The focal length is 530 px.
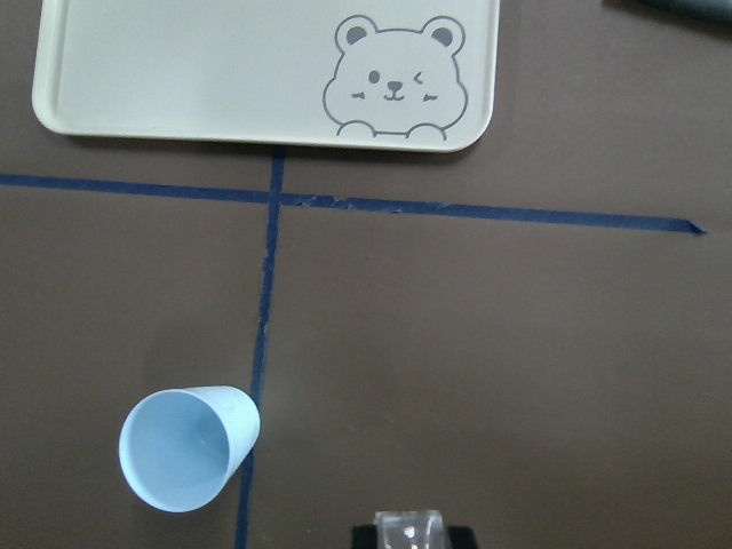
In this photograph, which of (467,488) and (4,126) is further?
(4,126)

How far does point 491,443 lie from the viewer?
391 millimetres

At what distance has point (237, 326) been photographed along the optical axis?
421mm

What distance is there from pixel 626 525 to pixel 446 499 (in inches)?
5.01

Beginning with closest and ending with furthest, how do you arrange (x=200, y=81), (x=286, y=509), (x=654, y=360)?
(x=654, y=360) < (x=286, y=509) < (x=200, y=81)

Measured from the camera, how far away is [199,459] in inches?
15.72

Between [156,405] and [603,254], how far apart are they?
332 mm

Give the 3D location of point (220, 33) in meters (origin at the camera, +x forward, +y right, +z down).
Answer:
(0.435, -0.121, -0.197)

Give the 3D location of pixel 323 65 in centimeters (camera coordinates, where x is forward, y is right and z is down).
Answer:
(42.2, -3.5, -16.5)

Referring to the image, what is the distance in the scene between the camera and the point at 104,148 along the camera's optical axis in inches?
17.50

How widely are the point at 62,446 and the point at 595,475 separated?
1.377ft

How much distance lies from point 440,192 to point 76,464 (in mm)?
369

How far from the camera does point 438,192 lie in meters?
0.405

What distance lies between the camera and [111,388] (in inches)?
17.04

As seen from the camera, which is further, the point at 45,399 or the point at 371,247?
the point at 45,399

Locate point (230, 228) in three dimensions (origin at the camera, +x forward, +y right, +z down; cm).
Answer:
(42.6, -11.0, -3.6)

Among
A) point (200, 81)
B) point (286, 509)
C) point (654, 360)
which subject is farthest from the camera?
point (200, 81)

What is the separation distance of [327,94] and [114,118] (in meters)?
0.182

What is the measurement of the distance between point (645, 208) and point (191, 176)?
1.152ft

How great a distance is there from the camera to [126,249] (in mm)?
437

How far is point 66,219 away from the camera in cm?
44.6

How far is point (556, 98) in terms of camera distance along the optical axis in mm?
398

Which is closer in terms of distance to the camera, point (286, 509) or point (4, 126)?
point (286, 509)
